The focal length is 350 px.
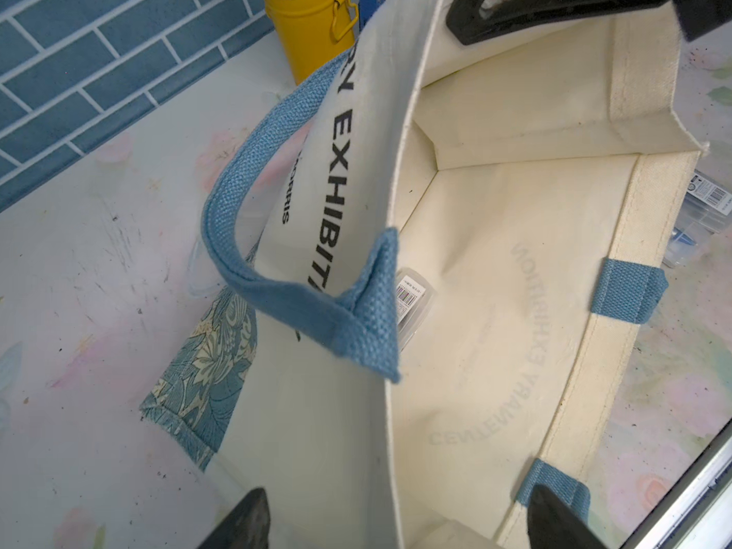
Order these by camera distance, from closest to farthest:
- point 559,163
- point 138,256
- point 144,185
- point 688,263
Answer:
point 559,163, point 688,263, point 138,256, point 144,185

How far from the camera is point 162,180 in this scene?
0.474 meters

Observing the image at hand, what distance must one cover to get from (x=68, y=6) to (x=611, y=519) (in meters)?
0.739

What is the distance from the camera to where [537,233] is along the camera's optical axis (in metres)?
0.264

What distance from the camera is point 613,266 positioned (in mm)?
226

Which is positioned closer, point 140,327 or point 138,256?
point 140,327

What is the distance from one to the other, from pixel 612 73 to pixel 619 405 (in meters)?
0.250

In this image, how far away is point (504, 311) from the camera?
0.901ft

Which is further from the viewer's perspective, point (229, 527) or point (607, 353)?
point (607, 353)

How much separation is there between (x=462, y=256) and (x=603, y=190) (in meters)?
0.119

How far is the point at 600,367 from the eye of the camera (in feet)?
0.724

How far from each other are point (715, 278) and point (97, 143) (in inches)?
30.63

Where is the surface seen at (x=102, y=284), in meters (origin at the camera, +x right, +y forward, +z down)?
(-0.300, 0.428, 0.012)

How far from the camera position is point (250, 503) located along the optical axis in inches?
3.47

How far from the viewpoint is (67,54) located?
47.1 centimetres

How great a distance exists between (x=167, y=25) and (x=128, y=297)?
34.7cm

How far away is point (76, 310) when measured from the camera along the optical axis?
1.380 feet

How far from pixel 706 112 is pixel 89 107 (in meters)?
0.776

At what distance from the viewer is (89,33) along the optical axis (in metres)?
0.471

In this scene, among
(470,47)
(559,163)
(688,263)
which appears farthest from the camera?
(688,263)

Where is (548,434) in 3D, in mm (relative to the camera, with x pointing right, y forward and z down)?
(127, 223, 104)

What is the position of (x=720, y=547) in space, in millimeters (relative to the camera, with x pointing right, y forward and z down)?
(275, 232, 197)

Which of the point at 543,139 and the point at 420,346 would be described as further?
the point at 420,346
